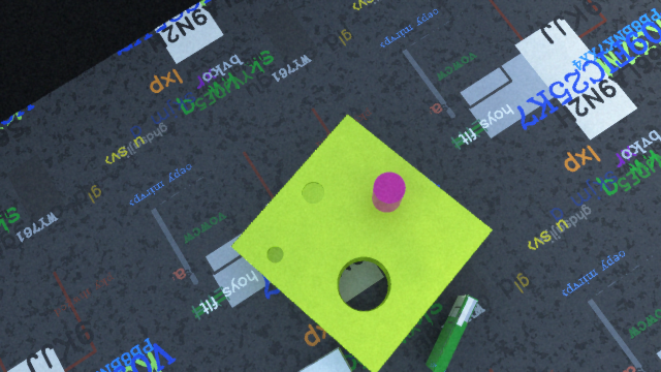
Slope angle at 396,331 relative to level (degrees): 0
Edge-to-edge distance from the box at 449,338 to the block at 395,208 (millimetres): 14
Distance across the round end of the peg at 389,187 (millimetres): 21
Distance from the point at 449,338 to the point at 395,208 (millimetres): 93
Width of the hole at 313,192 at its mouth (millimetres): 16
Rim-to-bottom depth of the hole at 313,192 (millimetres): 3
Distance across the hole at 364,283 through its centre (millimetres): 37
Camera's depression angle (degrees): 78
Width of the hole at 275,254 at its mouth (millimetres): 12
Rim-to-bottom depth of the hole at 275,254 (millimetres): 5
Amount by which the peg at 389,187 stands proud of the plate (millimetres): 37
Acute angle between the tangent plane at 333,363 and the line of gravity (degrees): 90
